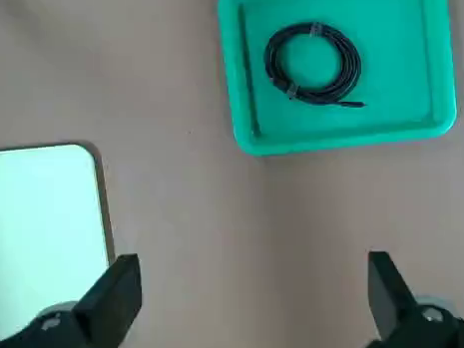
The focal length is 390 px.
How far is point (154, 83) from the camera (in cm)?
63.7
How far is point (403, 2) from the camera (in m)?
0.586
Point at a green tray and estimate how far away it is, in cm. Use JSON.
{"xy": [428, 48], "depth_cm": 58.5}
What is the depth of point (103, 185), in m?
0.660
